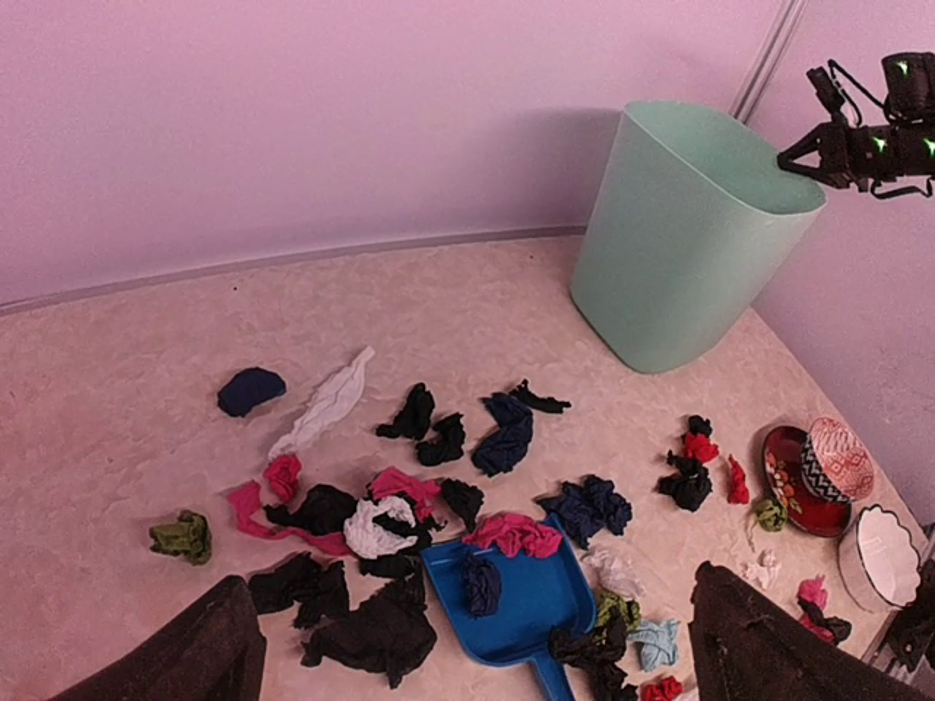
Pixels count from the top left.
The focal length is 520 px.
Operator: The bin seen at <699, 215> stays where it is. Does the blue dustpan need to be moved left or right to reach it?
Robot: right
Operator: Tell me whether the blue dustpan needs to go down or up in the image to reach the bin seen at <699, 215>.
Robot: up
